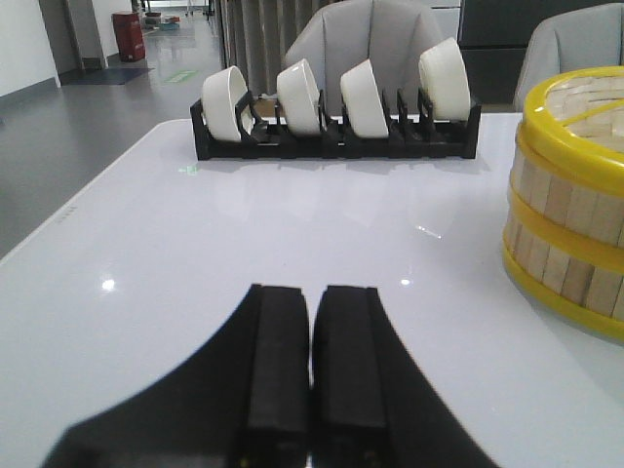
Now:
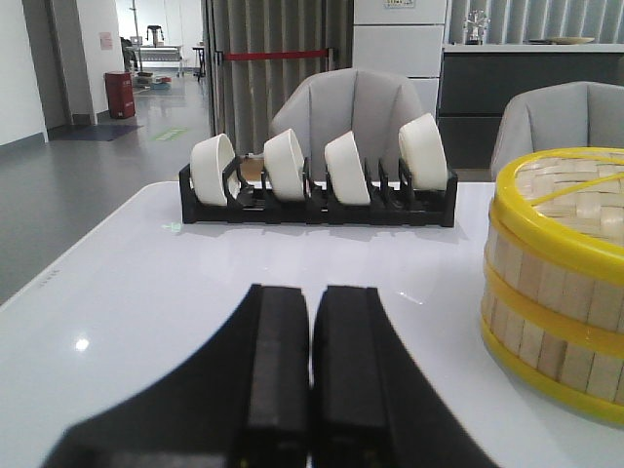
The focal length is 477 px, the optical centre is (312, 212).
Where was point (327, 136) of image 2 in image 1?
[342, 67]
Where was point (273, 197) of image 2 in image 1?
[288, 132]
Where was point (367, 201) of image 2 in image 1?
[385, 133]
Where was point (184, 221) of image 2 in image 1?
[199, 158]
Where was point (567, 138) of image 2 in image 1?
[598, 62]
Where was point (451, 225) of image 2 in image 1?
[473, 157]
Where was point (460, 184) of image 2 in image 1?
[483, 115]
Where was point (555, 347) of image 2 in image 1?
[581, 272]
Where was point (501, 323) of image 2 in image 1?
[525, 250]
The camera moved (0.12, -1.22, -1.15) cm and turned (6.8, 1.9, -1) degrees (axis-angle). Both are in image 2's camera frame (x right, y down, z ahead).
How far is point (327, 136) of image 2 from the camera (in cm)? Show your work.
Match in image 1: (342, 67)
Lens distortion: small
Corrected for the turn = (342, 67) rotated by (-6.8, -1.9, 1) degrees = (327, 128)
Disparity in y = 128 - 136 = -8 px, too small to triangulate
Estimated depth: about 154.6 cm
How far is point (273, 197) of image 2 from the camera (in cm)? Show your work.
Match in image 1: (288, 132)
Lens distortion: small
Corrected for the turn = (288, 132) rotated by (-6.8, -1.9, 1) degrees = (273, 189)
Disparity in y = 189 - 197 = -8 px, too small to triangulate
Estimated depth: about 74.3 cm
